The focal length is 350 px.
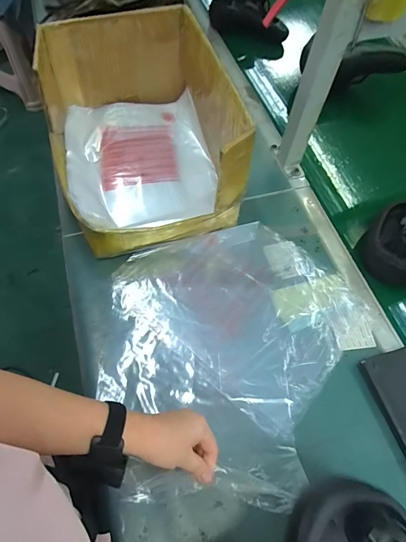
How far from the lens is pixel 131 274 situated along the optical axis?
2.147 feet

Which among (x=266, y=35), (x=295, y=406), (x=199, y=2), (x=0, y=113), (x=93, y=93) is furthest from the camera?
(x=0, y=113)

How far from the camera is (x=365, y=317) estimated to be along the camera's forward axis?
62.3 centimetres

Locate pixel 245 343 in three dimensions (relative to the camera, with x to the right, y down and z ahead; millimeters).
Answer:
(72, 125, 593)

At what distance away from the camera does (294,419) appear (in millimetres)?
534

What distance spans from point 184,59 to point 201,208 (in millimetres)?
351

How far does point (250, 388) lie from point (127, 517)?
0.250 meters

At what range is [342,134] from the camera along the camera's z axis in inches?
40.68

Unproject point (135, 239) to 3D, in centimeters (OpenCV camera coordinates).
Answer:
(-12.2, -5.7, 62.2)

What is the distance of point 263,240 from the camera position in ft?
2.300

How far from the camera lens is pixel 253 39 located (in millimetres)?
1098

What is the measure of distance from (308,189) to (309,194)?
0.68 inches

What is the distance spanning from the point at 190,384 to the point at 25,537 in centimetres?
36.0

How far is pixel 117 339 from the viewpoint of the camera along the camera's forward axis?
584 millimetres

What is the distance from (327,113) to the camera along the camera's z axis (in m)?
1.003

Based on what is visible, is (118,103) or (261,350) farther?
(118,103)

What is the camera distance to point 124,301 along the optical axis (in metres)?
0.619

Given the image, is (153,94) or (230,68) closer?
(153,94)

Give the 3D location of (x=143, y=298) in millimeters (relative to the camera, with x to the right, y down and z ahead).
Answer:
(-109, 50, 626)

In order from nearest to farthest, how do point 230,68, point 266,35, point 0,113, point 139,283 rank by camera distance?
1. point 139,283
2. point 230,68
3. point 266,35
4. point 0,113

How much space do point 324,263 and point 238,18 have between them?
33.73 inches

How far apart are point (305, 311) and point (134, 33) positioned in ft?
2.142

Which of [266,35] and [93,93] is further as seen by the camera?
[266,35]
